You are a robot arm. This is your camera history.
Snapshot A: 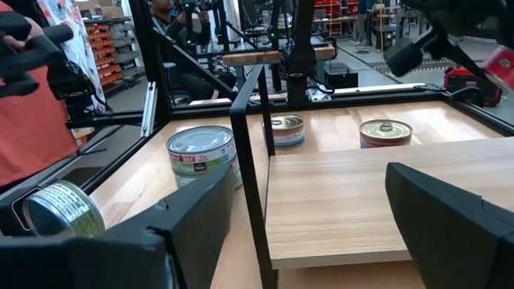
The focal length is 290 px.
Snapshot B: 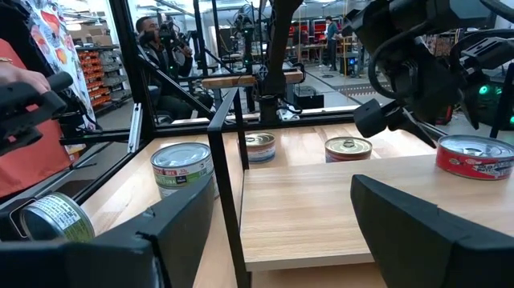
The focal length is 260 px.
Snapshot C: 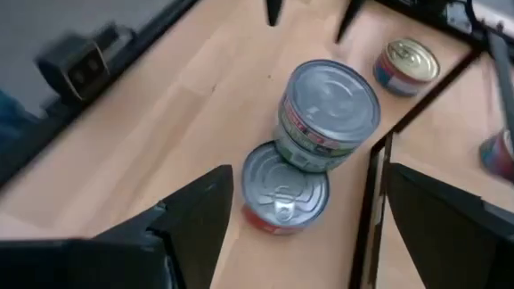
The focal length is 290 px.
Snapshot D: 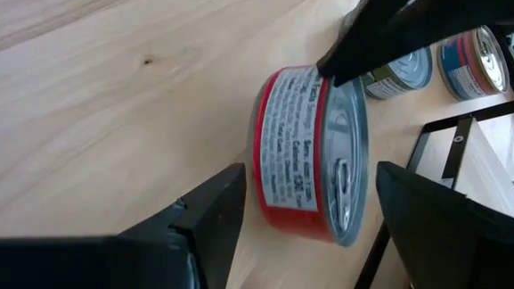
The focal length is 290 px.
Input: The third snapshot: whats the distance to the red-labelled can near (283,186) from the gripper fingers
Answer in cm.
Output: 16.1
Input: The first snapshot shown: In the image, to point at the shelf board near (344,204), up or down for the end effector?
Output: down
